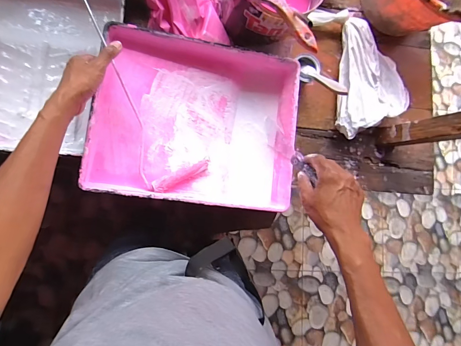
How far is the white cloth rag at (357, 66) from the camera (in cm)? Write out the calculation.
Edges: (321, 10), (352, 139)
Real size ≈ 27.3 cm
Size in the image = √((352 - 321)² + (139 - 10)²) = 133 px
Focal length ≈ 290 px
Distance = focal length · real size / size in the image = 290 · 27.3 / 133 = 59.5 cm
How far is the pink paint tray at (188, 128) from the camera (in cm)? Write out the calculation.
Edges: (92, 105), (296, 131)
Real size ≈ 36.9 cm
Size in the image = √((296 - 92)² + (131 - 105)²) = 206 px
Distance = focal length · real size / size in the image = 290 · 36.9 / 206 = 51.9 cm
